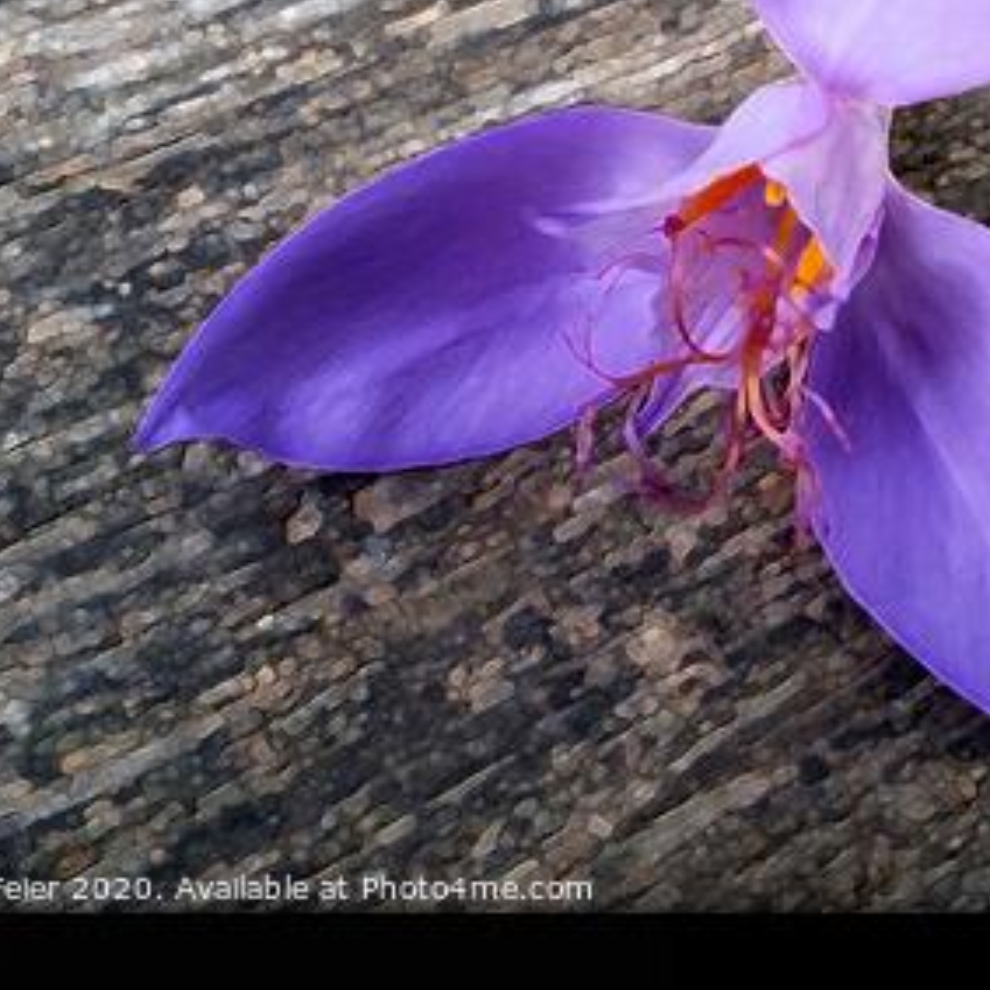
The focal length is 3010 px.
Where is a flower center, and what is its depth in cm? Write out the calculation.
Pixel: (725, 330)
Edges: (690, 512), (757, 166)
Apparent span = sqrt((757 - 690)^2 + (512 - 166)^2) = 352 px
Real span ≈ 2.9 cm
Depth = focal length * real span / apparent span = 3010 * 2.9 / 352 = 24.8 cm
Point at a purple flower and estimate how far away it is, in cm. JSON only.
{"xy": [799, 253], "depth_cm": 24.9}
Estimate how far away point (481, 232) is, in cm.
25.1
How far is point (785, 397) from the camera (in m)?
0.259
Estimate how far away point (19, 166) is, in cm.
27.3
